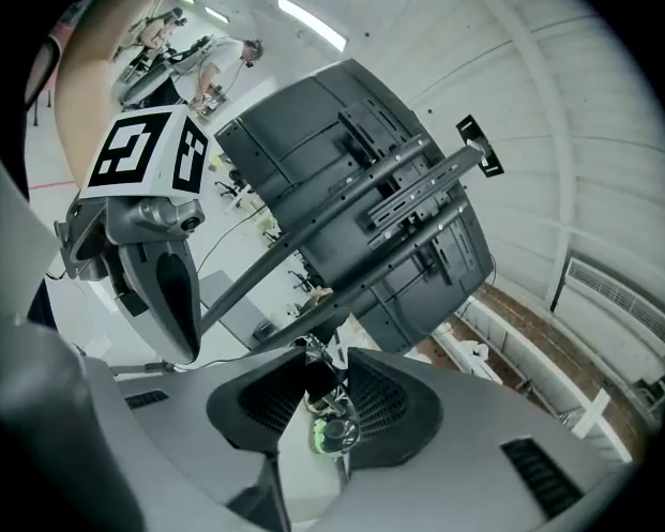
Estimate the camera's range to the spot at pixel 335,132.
44.9 cm

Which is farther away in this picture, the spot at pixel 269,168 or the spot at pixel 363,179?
the spot at pixel 269,168

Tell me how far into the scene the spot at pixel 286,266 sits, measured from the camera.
303.9 cm

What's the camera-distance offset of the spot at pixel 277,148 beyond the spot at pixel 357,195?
6.7 cm

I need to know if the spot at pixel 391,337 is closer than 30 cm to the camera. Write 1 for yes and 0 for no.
0

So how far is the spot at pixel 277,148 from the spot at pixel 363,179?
31.5 cm

